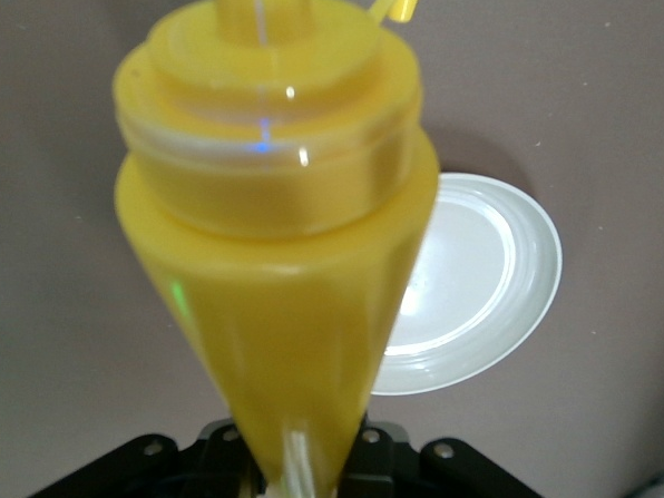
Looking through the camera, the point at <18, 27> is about 0.211 m away.
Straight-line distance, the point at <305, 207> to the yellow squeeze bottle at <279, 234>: 0.025 m.
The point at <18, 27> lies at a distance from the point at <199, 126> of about 0.122 m.
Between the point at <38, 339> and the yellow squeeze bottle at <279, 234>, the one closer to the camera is the yellow squeeze bottle at <279, 234>.
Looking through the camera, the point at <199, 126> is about 0.173 m away.
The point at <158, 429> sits 0.384 m from the camera.
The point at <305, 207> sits 0.182 m from the camera.
